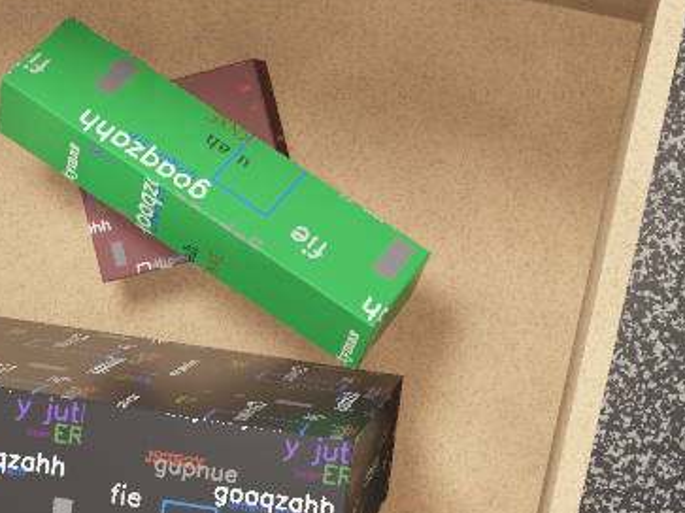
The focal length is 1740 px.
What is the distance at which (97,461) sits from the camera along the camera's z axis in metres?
0.612

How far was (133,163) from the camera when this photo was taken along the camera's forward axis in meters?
0.685

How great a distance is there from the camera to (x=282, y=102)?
2.473 feet

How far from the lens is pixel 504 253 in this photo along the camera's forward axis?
0.745 meters

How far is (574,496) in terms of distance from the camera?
53.0cm

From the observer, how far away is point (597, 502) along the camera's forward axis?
0.750m

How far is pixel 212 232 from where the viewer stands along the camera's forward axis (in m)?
0.686
